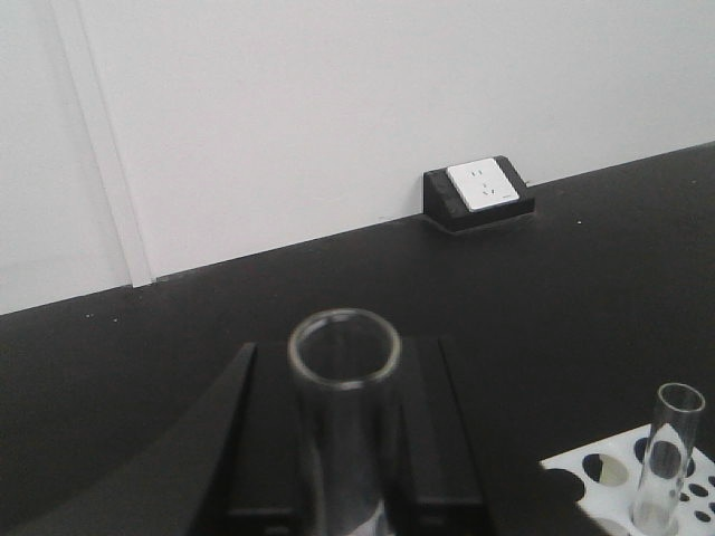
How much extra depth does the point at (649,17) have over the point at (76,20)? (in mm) The additional distance from the camera to the point at (649,17), beyond the point at (76,20), is 302 mm.
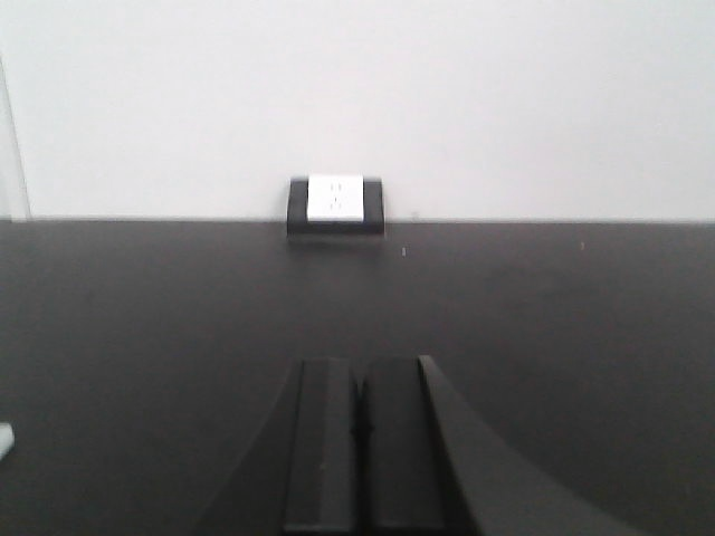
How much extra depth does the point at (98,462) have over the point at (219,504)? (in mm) The additional distance from the camera to the point at (98,462), beyond the point at (219,504), is 309 mm.
